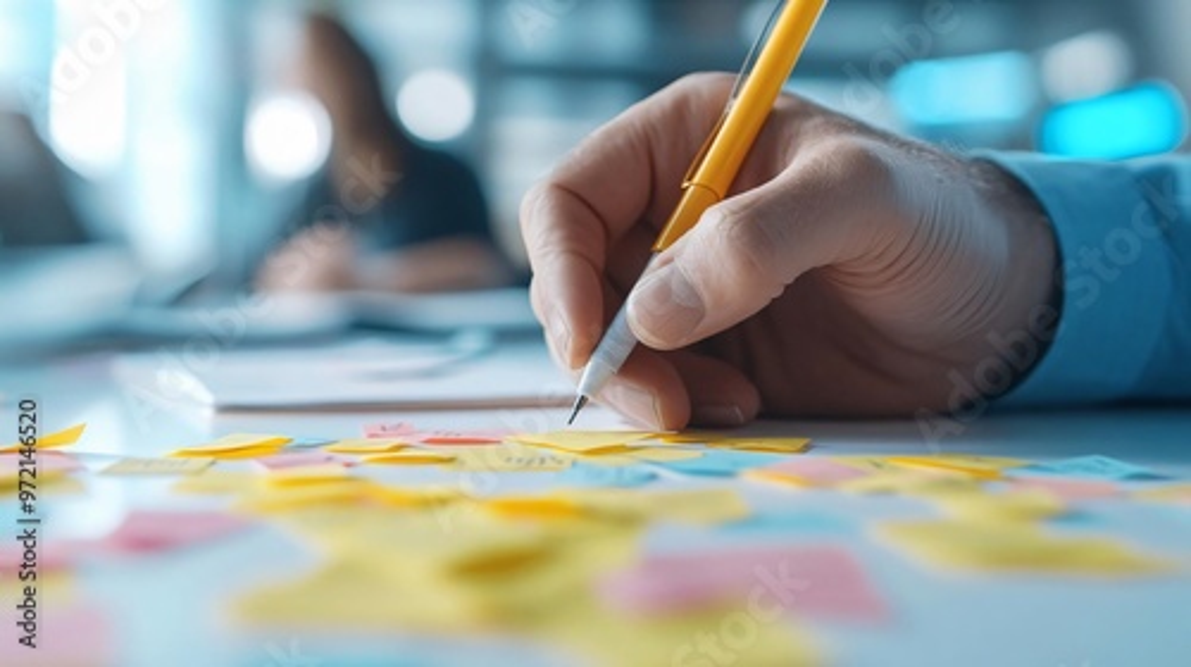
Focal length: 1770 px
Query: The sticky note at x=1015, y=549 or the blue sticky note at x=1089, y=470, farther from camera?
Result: The farther one is the blue sticky note.
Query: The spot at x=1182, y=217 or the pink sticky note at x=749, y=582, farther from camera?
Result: The farther one is the spot at x=1182, y=217.
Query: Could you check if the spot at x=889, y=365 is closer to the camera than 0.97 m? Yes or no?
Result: Yes
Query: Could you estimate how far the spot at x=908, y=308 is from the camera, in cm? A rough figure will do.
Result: About 43 cm from the camera.
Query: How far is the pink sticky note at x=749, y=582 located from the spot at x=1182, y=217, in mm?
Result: I'd say 240 mm.
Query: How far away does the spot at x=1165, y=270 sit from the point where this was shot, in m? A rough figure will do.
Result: That's 0.46 m.
